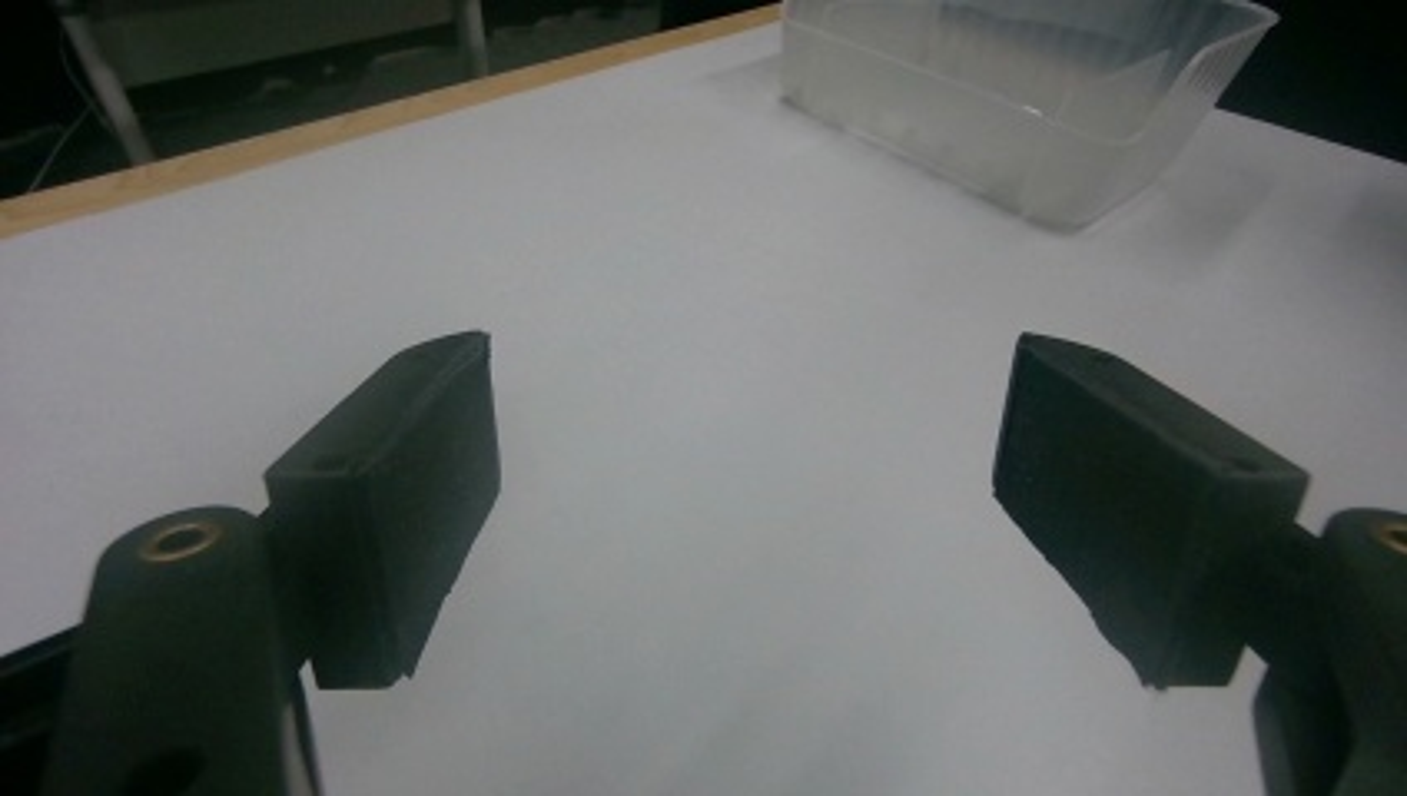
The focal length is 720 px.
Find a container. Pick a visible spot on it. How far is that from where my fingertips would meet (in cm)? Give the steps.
Where the fingertips would meet: at (735, 367), depth ≈ 10.8 cm
Container: at (1023, 140), depth ≈ 36.3 cm
Forward = object depth - fingertip depth = 36.3 - 10.8 = 25.5 cm
Right of the fingertips ≈ 15.7 cm
Down from the fingertips ≈ -12.6 cm
Straight-line distance = √(forward² + right² + down²) = √(25.5² + 15.7² + (-12.6)²) = 32.5 cm
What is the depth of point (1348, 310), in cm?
34.6
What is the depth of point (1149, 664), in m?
0.079
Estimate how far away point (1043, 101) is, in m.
0.461
